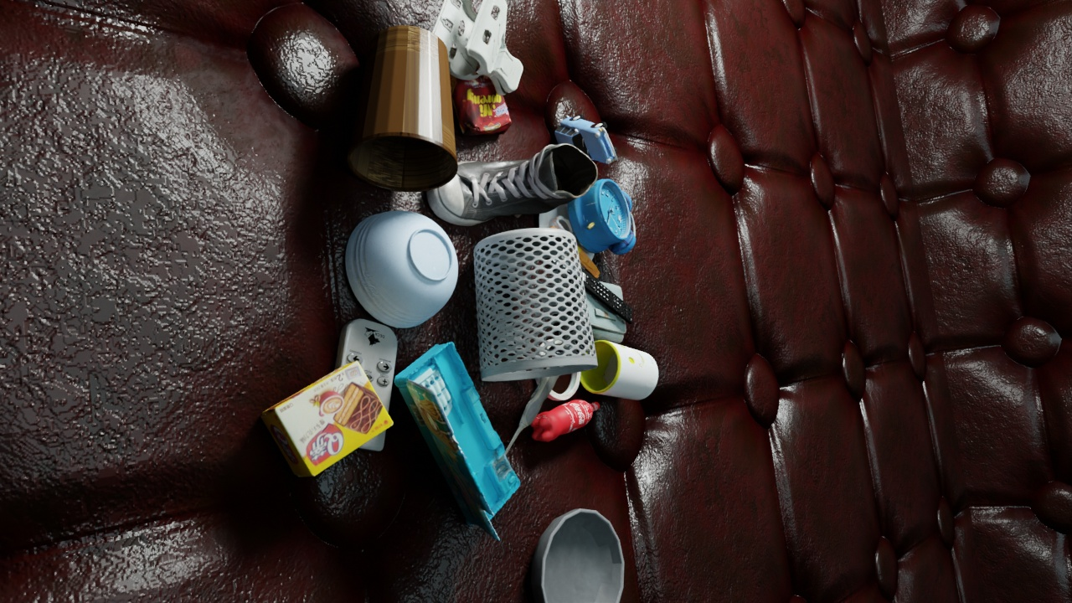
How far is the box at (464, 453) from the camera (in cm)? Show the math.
Edge pixels: (411, 363), (498, 539)
Physical size ≈ 24.3 cm
Apparent size = √((498 - 411)² + (539 - 363)²) = 196 px
Focal length ≈ 770 px
Depth = focal length · physical size / apparent size = 770 · 24.3 / 196 = 95.5 cm
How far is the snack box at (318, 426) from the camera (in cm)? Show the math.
Edge pixels: (279, 449), (376, 392)
Physical size ≈ 12.1 cm
Apparent size = √((376 - 279)² + (449 - 392)²) = 113 px
Depth = focal length · physical size / apparent size = 770 · 12.1 / 113 = 82.5 cm
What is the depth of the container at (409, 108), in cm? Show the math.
Edge pixels: (432, 33), (391, 190)
Physical size ≈ 20.2 cm
Apparent size = √((432 - 391)² + (190 - 33)²) = 162 px
Depth = focal length · physical size / apparent size = 770 · 20.2 / 162 = 96.0 cm
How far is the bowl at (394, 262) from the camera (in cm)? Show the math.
Edge pixels: (400, 210), (400, 328)
Physical size ≈ 14.5 cm
Apparent size = 328 - 210 = 118 px
Depth = focal length · physical size / apparent size = 770 · 14.5 / 118 = 94.6 cm
